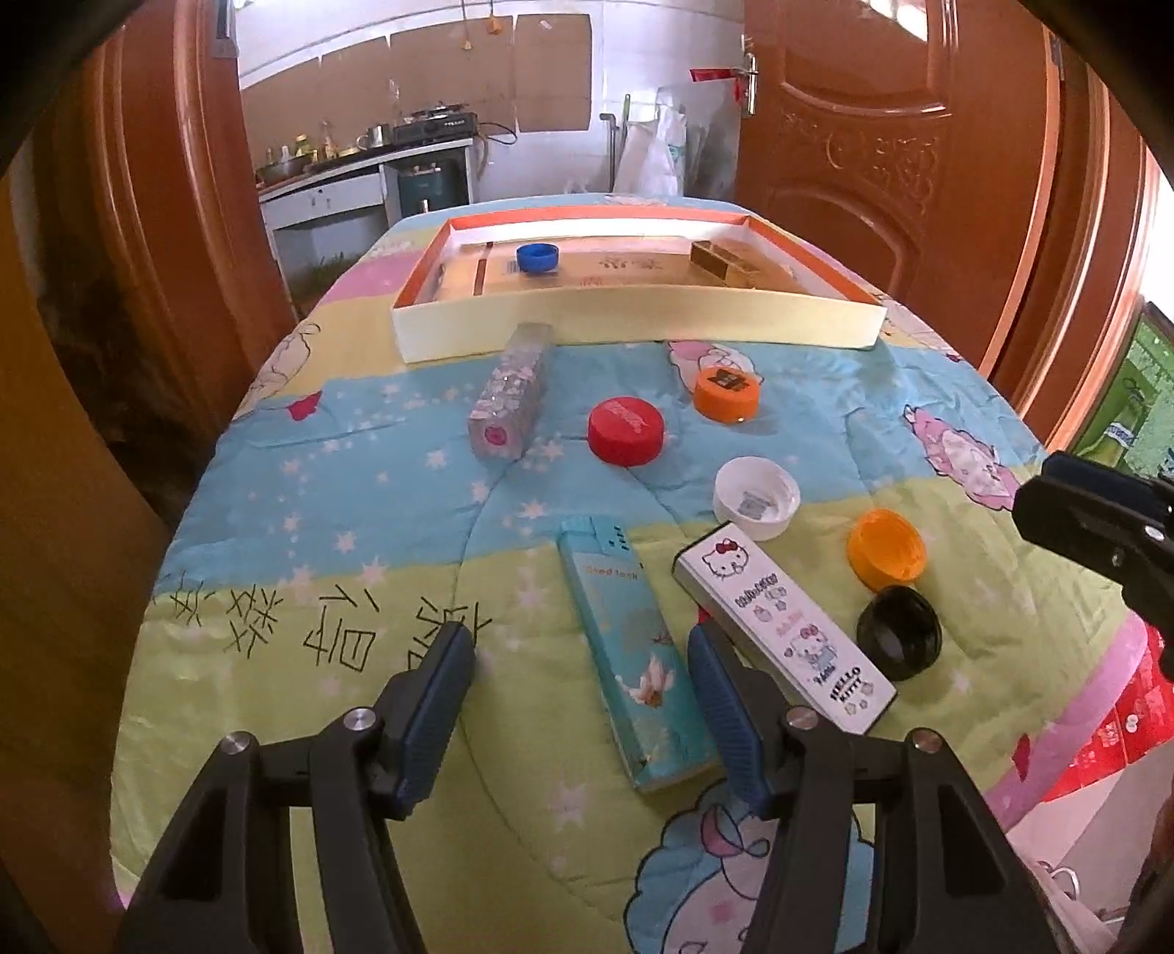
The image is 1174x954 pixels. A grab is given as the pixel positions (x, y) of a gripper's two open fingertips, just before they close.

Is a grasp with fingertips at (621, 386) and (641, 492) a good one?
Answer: Yes

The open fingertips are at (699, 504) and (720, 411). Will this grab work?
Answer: No

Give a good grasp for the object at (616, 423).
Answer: [[563, 427], [689, 439]]

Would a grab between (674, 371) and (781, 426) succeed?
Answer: Yes

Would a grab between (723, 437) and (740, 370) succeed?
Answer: Yes

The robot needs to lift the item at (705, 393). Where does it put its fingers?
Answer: [[672, 384], [778, 413]]

